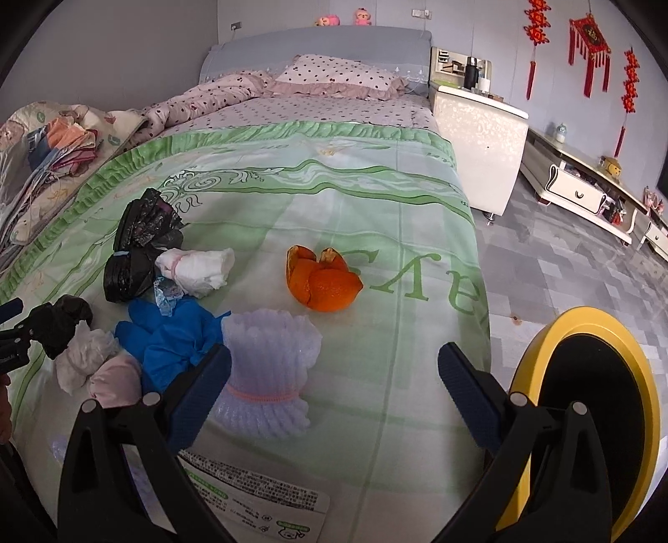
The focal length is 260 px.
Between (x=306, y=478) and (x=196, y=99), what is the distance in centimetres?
173.0

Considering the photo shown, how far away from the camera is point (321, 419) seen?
5.42 inches

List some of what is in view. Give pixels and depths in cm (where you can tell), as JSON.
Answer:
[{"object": "printed paper wrapper", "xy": [251, 497]}, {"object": "white foam net", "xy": [267, 376]}, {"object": "grey tiled floor", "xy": [564, 259]}, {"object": "orange peel", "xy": [324, 280], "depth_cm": 17.6}, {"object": "yellow-rimmed bin", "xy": [596, 413]}, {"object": "white nightstand", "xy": [480, 134], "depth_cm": 87.7}]

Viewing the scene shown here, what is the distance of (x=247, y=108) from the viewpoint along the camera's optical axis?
3.368ft

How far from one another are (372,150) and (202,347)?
446 mm

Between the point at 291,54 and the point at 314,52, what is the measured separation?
19.2 centimetres

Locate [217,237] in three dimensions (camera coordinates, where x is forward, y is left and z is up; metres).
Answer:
(0.279, 0.138, 0.039)

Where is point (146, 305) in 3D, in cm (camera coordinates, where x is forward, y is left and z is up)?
(19.5, 18.0, -3.3)

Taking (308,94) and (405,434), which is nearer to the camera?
(405,434)

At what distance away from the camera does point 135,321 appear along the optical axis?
183mm

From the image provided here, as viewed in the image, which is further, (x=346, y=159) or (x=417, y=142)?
(x=417, y=142)

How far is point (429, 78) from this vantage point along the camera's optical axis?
1350 mm

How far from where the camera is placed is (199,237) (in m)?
0.282

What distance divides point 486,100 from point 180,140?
1.223 m

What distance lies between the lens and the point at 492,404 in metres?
0.062

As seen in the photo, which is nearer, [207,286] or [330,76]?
[207,286]

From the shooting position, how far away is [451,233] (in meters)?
0.268

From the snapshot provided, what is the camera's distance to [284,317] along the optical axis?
13.2 cm
